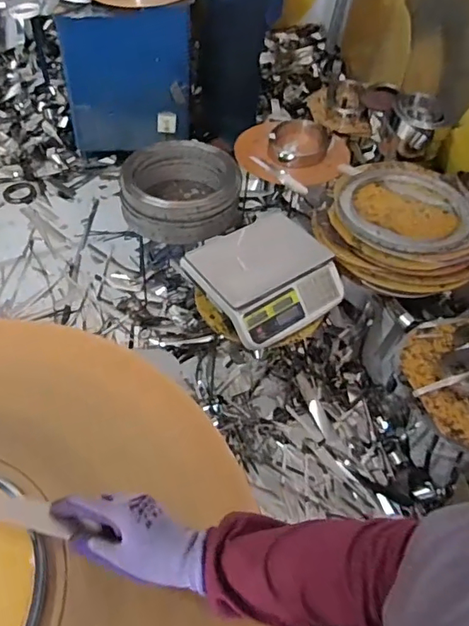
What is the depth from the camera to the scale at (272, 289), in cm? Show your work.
Edge pixels: (215, 308), (325, 246)
Actual size across the view ≈ 33.1 cm
Size in pixels = √((325 - 215)² + (308 - 246)²) = 126 px
Focal length ≈ 500 px
Distance from the camera = focal length · actual size / size in pixels = 500 · 33.1 / 126 = 131.3 cm
